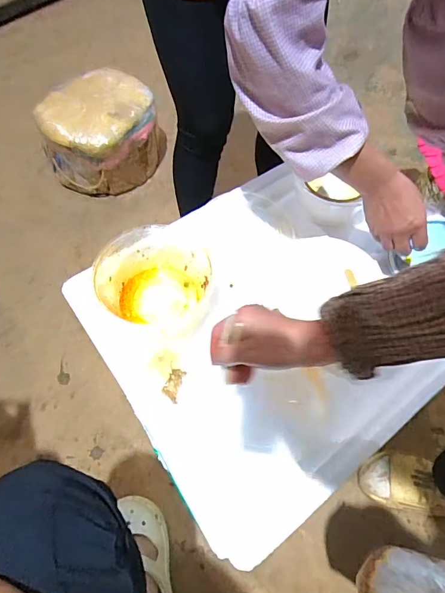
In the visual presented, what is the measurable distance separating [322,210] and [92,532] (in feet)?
2.012

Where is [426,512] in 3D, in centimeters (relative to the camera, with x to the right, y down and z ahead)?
(42.8, 45.4, 85.2)

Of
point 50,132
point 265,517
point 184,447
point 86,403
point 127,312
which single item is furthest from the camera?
point 50,132

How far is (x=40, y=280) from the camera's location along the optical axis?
1115mm

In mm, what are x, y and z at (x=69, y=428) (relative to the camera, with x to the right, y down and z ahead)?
(-356, 307, 919)

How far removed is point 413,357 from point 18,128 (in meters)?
1.441

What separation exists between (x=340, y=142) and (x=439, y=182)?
30.34 inches

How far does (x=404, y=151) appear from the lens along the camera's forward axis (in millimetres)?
1446

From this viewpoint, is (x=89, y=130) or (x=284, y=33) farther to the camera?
(x=89, y=130)

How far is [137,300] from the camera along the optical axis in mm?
615

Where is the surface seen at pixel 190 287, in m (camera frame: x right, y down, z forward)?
(-0.053, -0.015, 0.653)

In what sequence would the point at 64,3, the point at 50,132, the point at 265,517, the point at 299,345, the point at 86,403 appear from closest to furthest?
the point at 299,345, the point at 265,517, the point at 86,403, the point at 50,132, the point at 64,3

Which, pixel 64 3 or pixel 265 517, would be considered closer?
pixel 265 517

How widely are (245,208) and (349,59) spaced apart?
1.630 m

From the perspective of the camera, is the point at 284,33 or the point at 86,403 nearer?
the point at 284,33

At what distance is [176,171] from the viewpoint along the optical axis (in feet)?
3.056

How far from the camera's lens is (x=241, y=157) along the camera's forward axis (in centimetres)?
142.8

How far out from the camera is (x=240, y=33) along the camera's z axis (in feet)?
1.287

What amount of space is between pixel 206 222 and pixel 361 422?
396 mm

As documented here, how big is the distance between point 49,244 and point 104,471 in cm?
68.4

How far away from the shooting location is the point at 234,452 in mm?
533

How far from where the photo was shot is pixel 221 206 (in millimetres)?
702

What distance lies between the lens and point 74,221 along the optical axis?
124.3 cm
